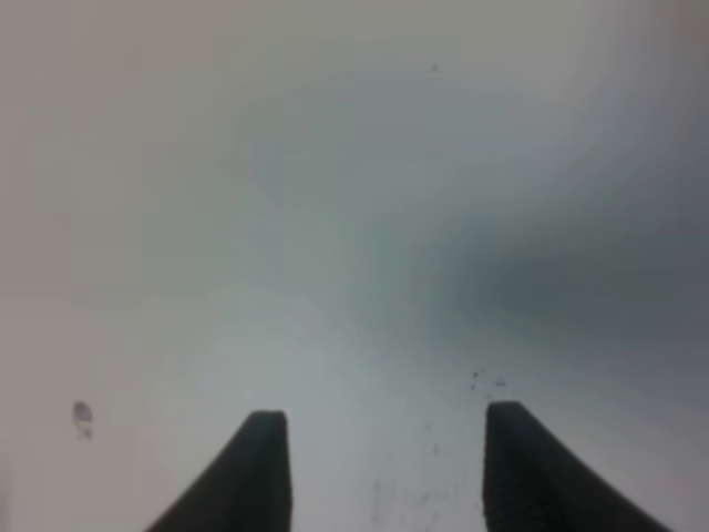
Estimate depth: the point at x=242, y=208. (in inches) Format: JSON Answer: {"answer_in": 10.2}
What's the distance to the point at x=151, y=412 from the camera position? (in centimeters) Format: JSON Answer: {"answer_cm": 26.4}
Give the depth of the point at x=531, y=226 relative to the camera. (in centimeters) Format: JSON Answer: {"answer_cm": 24.3}
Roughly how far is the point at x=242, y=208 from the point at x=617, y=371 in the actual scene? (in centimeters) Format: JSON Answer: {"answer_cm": 15.1}
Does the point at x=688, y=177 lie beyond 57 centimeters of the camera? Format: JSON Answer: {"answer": false}
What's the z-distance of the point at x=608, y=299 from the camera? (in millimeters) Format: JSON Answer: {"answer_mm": 239}
